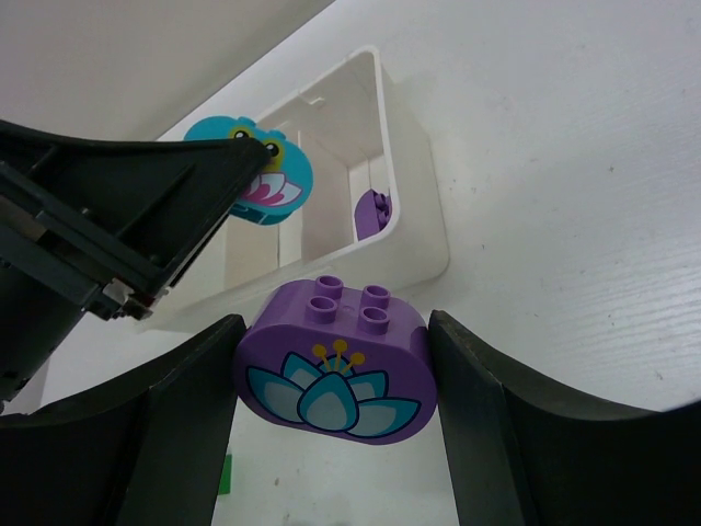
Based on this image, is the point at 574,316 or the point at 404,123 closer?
the point at 574,316

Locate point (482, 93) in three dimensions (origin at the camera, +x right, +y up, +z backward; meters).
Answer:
(0.099, 0.132, -0.330)

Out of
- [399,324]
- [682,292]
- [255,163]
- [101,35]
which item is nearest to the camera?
[399,324]

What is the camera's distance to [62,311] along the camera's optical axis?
171mm

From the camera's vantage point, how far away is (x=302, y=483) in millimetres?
326

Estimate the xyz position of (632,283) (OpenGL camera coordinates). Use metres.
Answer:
(0.153, -0.009, -0.234)

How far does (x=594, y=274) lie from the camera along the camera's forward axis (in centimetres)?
24.7

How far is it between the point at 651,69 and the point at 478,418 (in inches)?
10.85

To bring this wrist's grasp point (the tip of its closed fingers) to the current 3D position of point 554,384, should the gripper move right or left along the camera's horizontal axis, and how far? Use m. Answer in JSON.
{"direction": "right", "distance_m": 0.045}

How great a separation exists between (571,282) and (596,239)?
2.9 cm

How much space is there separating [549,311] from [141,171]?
22.8 centimetres

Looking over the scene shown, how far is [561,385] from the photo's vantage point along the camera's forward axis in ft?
0.277

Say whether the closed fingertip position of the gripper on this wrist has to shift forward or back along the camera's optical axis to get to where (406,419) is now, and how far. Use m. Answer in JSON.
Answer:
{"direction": "back", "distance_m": 0.020}

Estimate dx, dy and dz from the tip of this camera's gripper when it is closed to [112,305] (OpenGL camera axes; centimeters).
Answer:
(-8.2, 0.5, -0.7)

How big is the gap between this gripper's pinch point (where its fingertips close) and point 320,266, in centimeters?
10.9

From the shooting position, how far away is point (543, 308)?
0.259m

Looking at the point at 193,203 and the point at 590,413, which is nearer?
the point at 590,413

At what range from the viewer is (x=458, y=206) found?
12.34 inches

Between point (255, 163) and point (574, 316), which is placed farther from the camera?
point (574, 316)

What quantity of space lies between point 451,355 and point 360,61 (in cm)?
23.9

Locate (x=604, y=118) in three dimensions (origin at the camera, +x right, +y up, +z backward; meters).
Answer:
(0.158, 0.092, -0.269)

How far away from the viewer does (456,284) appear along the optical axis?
11.70 inches

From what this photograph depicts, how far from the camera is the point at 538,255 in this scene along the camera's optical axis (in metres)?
0.269

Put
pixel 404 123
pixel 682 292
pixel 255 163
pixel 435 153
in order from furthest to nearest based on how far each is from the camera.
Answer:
pixel 435 153 → pixel 404 123 → pixel 682 292 → pixel 255 163

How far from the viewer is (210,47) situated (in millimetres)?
560

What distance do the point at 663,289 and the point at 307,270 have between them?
0.194 meters

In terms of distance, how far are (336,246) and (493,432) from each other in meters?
0.259
